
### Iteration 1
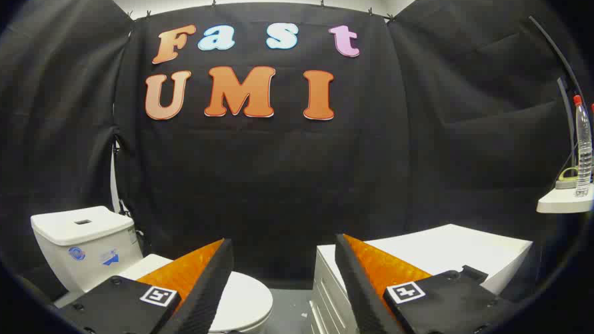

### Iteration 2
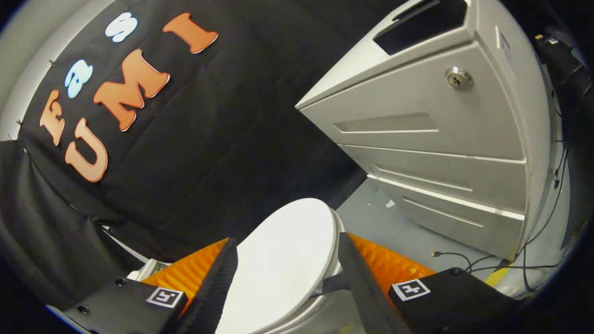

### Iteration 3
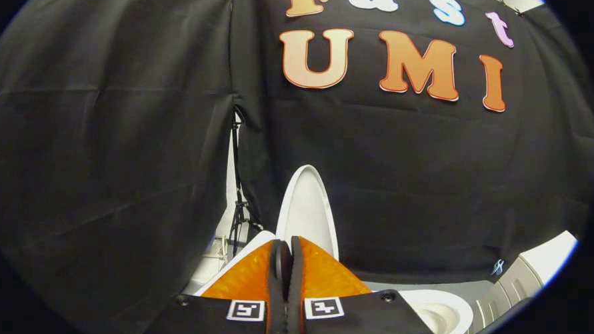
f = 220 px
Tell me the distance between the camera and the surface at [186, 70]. 69.7 cm.
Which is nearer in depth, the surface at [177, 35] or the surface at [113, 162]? The surface at [113, 162].
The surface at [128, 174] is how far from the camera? 52.6 cm.
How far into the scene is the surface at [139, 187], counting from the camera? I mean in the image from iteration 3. 57.1 cm.
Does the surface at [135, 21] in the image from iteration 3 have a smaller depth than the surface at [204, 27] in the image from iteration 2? Yes.
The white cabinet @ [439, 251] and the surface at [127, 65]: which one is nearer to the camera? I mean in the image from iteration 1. The white cabinet @ [439, 251].
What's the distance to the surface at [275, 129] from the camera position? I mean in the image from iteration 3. 109.9 cm.
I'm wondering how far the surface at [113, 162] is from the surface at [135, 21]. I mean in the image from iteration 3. 51.9 cm.
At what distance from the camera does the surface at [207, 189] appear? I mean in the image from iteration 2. 72.9 cm.
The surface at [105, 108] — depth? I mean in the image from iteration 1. 95.8 cm.
